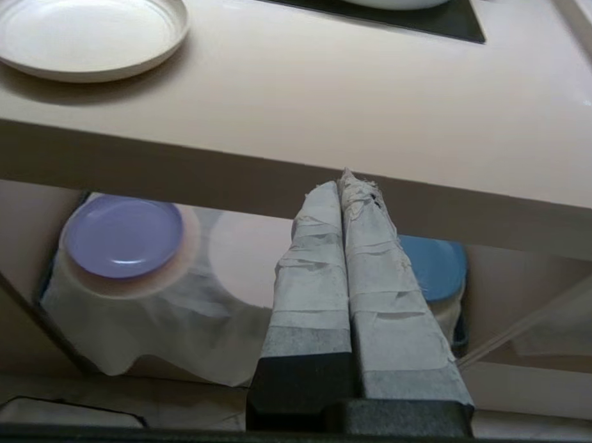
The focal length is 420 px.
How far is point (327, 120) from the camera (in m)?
0.404
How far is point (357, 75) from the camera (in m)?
0.456
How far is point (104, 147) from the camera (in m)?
0.357
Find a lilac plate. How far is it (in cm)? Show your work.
Position in the image: (123, 233)
Endpoints: (66, 230), (180, 245)
Size in pixels = √((180 - 66)² + (245 - 230)²) = 115 px
Real size ≈ 19.6 cm
Distance from the camera = focal length · real size / size in pixels = 420 · 19.6 / 115 = 71.6 cm
